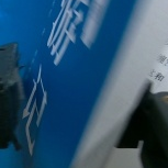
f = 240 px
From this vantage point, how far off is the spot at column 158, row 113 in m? around 0.074 m
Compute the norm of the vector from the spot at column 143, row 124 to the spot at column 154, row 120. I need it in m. around 0.008 m
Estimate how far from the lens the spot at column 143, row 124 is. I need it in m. around 0.083 m
